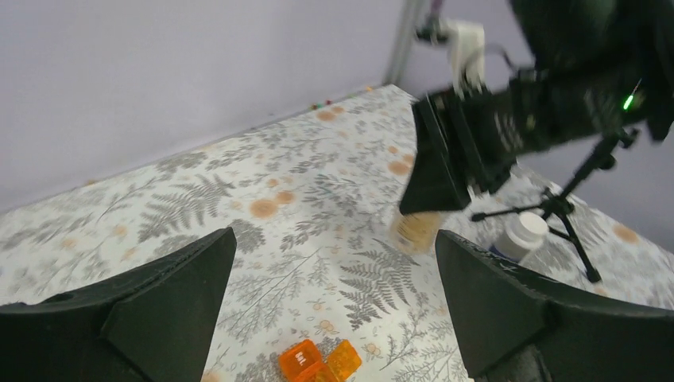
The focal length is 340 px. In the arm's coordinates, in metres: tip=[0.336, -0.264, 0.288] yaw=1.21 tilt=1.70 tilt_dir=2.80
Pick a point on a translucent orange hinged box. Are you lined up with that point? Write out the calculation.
Translucent orange hinged box: pixel (305, 368)
Where the gripper would land if lowered vertically: below the picture
Offset right in the picture ≈ 0.004 m
Offset up in the picture ≈ 0.039 m
Picture right, in the arm's axes = (cos(yaw), sin(yaw)) = (cos(1.21), sin(1.21)) = (0.353, 0.936)
Picture up, in the arm's axes = (-sin(yaw), cos(yaw)) = (-0.936, 0.353)
Move = offset right · picture right + offset up · picture up = 0.004 · (0.353, 0.936) + 0.039 · (-0.936, 0.353) = (-0.035, 0.018) m
Target = tip + move = (0.336, -0.264) + (-0.035, 0.018) = (0.301, -0.246) m
Distance to move = √((-0.035)² + 0.018²) = 0.039 m
Lined up (within 0.02 m)? 0.039 ≥ 0.02, so no
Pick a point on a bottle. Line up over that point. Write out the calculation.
Bottle: pixel (520, 239)
Where the gripper would land if lowered vertically: below the picture
Offset right in the picture ≈ 0.276 m
Offset up in the picture ≈ 0.199 m
Picture right, in the arm's axes = (cos(yaw), sin(yaw)) = (cos(1.21), sin(1.21)) = (0.353, 0.936)
Picture up, in the arm's axes = (-sin(yaw), cos(yaw)) = (-0.936, 0.353)
Move = offset right · picture right + offset up · picture up = 0.276 · (0.353, 0.936) + 0.199 · (-0.936, 0.353) = (-0.089, 0.329) m
Target = tip + move = (0.336, -0.264) + (-0.089, 0.329) = (0.247, 0.065) m
Distance to move = √((-0.089)² + 0.329²) = 0.341 m
Lined up to begin with (within 0.02 m)? 0.341 ≥ 0.02, so no
